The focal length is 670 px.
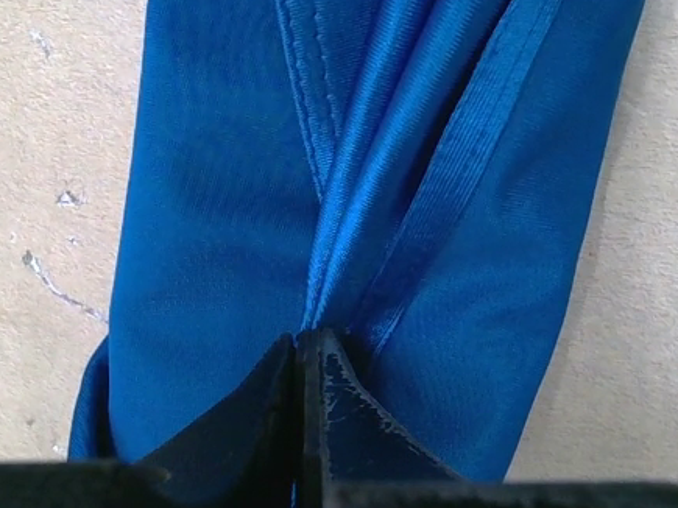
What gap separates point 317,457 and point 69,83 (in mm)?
116

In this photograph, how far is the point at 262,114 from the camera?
5.50 inches

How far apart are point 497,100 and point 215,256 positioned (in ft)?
0.22

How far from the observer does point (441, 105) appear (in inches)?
4.98

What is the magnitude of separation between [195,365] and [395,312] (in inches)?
1.95

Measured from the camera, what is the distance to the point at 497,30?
0.397 ft

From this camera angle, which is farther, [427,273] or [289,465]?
[427,273]

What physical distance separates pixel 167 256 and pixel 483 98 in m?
0.08

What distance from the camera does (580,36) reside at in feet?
0.40

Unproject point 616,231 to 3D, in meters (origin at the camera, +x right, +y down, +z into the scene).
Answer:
(0.058, -0.005, 0.139)

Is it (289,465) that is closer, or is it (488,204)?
(289,465)

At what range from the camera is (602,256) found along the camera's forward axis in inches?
5.54

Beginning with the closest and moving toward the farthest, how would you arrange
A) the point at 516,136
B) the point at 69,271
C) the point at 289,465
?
the point at 289,465, the point at 516,136, the point at 69,271

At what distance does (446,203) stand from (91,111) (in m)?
0.09

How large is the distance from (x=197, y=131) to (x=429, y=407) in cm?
7.6

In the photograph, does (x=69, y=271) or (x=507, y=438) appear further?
(x=69, y=271)

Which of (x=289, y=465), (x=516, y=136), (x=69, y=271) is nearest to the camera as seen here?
(x=289, y=465)

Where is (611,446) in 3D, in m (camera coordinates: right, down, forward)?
(0.060, 0.042, 0.148)

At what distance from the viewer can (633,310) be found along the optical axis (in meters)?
0.14

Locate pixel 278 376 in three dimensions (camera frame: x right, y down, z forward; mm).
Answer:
(-11, 21, 117)

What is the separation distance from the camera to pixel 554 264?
0.13 metres

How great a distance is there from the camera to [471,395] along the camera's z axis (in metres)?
0.14

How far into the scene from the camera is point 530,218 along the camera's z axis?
13.0cm
